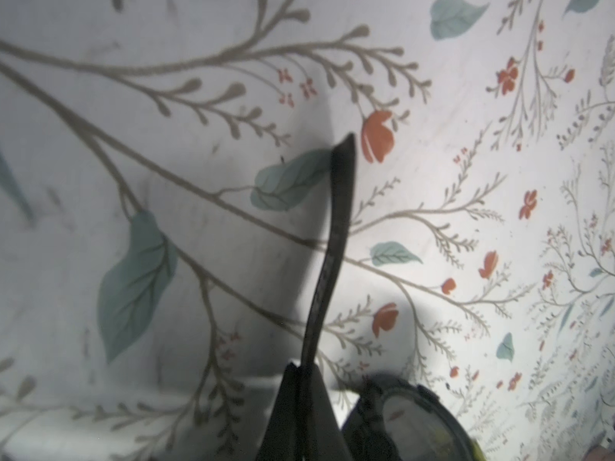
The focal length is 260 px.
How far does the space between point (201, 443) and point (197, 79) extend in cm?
11.0

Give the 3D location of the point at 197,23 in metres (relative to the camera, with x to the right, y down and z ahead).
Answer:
(-0.026, -0.047, 0.061)

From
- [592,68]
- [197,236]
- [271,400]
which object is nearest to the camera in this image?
[197,236]

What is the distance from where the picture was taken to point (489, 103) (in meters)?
0.115

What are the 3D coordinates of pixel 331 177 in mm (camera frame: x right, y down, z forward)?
(8, -17, 88)

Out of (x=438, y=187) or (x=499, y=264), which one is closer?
(x=438, y=187)

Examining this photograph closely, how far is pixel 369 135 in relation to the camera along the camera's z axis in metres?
0.091

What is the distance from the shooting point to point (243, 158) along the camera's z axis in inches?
2.90

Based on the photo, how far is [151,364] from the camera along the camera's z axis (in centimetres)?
7.6

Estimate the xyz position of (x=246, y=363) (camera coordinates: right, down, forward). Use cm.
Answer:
(-2.2, 4.4, 9.1)

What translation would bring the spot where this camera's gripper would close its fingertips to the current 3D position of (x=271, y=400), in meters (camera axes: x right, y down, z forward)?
(-0.011, 0.011, 0.005)

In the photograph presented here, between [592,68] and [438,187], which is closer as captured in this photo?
[438,187]

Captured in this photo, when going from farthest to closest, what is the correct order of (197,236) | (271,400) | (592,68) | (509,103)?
(592,68), (509,103), (271,400), (197,236)

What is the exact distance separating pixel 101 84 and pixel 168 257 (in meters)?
0.041

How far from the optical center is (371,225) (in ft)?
0.333

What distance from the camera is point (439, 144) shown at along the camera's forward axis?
0.107 meters

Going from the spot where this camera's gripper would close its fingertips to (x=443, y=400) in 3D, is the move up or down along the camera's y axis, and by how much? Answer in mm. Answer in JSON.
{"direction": "down", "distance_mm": 49}

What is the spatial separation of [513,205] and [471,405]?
0.132m

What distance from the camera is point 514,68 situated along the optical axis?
0.116m

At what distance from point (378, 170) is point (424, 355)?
102 millimetres

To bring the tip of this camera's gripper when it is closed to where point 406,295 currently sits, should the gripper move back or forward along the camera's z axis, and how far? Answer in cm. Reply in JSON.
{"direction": "forward", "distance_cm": 2.6}

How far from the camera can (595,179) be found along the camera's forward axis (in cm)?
18.1

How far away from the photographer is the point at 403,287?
0.390ft

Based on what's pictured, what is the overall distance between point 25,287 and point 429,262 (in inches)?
5.47

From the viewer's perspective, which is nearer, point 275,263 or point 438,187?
point 275,263

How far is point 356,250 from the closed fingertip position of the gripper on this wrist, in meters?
0.049

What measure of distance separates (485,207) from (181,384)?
15.1 cm
